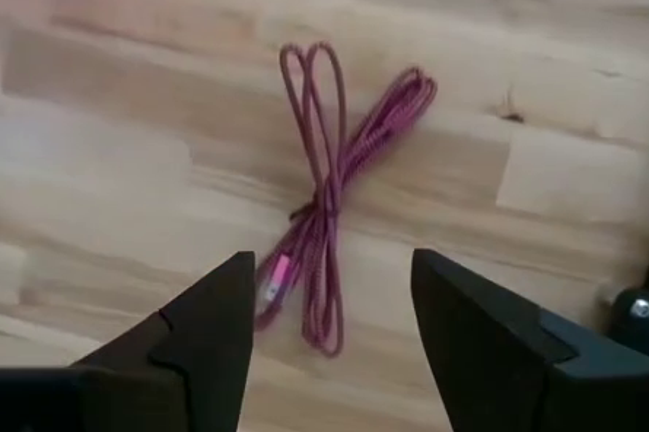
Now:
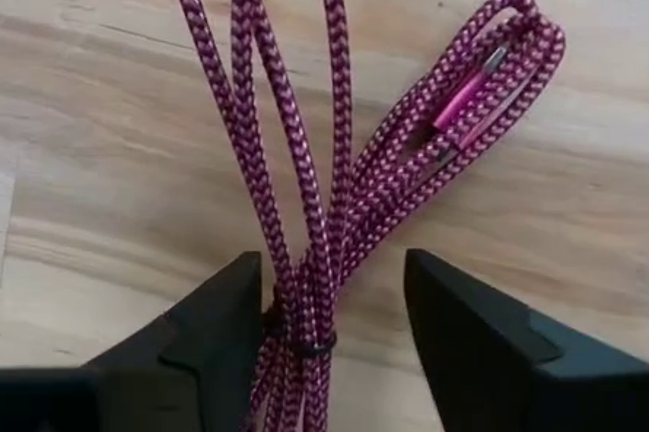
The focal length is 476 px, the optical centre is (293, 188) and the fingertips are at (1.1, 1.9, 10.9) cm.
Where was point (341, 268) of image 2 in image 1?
[342, 182]
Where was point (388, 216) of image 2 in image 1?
[362, 161]
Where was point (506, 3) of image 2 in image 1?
[412, 70]
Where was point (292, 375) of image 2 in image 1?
[322, 227]
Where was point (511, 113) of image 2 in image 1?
[414, 117]
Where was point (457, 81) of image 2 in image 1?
[391, 105]
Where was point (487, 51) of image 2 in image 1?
[403, 92]
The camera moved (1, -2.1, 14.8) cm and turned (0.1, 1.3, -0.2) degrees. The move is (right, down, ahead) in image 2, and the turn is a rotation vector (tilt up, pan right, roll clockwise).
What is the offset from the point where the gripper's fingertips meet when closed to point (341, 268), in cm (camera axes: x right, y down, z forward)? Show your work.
In image 1: (342, 182)
Lens distortion: small
Corrected for the turn = (342, 182) rotated by (-0.1, -1.3, 0.2) degrees = (331, 183)
Disparity in y = 183 - 268 = -85 px
Pixels from centre = 183 - 188 = -5 px
Depth = (focal length * move down - pixels from centre * move ahead) / disparity = (476 * (-2.1) - (-5) * 14.8) / (-85) = (-999.6 - (-74)) / (-85) = -925.6 / (-85) = 10.9 cm
Right of the camera = (x - centre x) * depth / focal length = (341 - 293) * 10.9 / 476 = 1.1 cm
Down from the camera = (y - centre y) * depth / focal length = (268 - 188) * 10.9 / 476 = 1.8 cm
Offset = (right, down, depth) - fingertips = (1.1, 1.8, 10.9) - (1.1, 1.9, 10.9) = (0.0, -0.1, 0.0) cm
Would the fingertips close on that exact spot? yes
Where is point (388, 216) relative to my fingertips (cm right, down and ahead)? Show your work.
In image 1: (362, 161)
Lens distortion: small
Corrected for the turn = (362, 161) rotated by (-0.1, -1.3, 0.2) degrees = (351, 162)
Disparity in y = 162 - 216 = -54 px
Pixels from centre = 162 - 188 = -26 px
Depth = (focal length * move down - pixels from centre * move ahead) / disparity = (476 * (-2.1) - (-26) * 14.8) / (-54) = (-999.6 - (-384.8)) / (-54) = -614.8 / (-54) = 11.4 cm
Right of the camera = (x - centre x) * depth / focal length = (388 - 293) * 11.4 / 476 = 2.3 cm
Down from the camera = (y - centre y) * depth / focal length = (216 - 188) * 11.4 / 476 = 0.7 cm
Offset = (right, down, depth) - fingertips = (2.3, 0.7, 11.4) - (1.1, 1.9, 10.9) = (1.2, -1.2, 0.5) cm
Would the fingertips close on that exact spot? maybe
